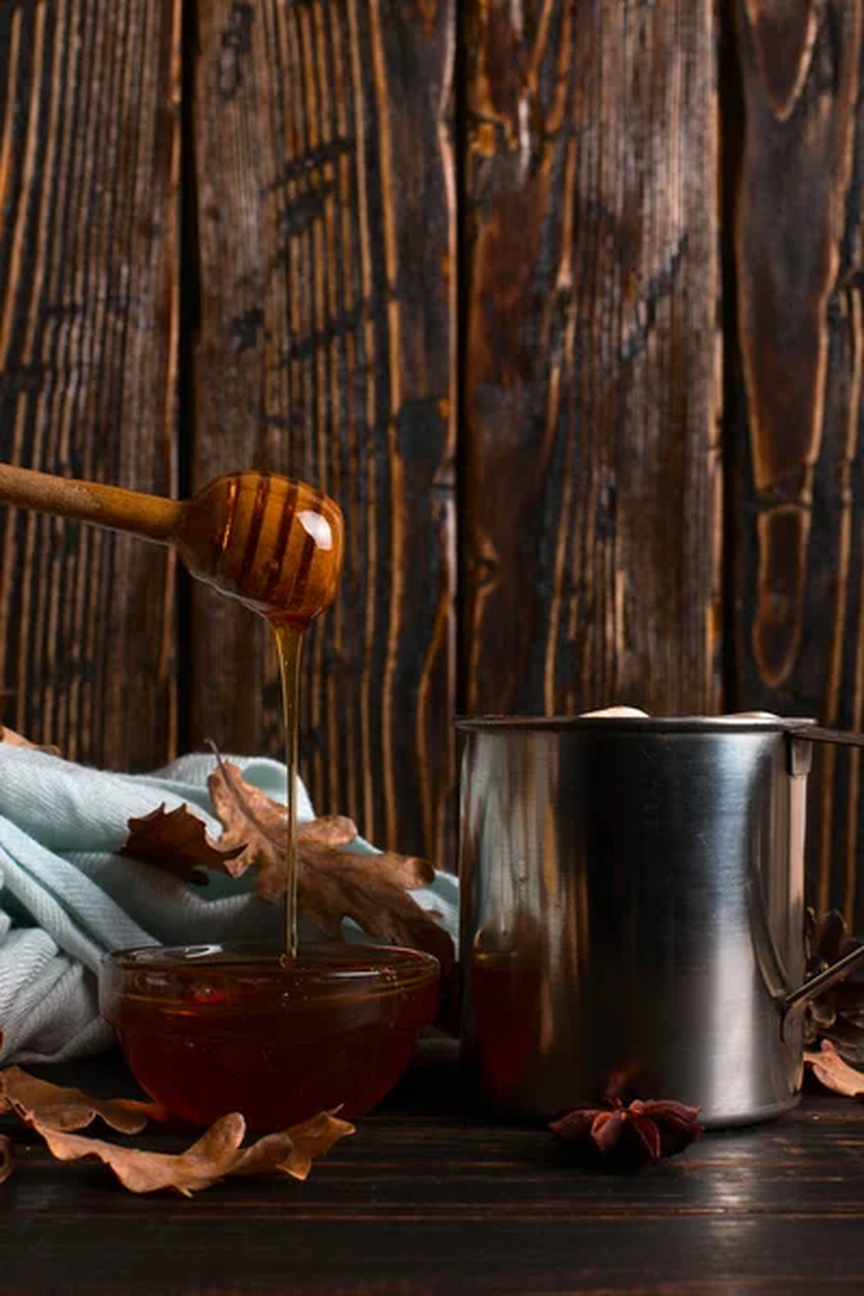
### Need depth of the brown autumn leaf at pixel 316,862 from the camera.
It's 646 millimetres away.

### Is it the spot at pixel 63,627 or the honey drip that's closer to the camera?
It's the honey drip.

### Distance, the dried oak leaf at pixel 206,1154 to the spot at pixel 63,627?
Looks like 370 millimetres.

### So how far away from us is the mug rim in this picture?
Its depth is about 547 millimetres.

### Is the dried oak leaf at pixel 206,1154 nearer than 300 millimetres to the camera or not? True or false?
False

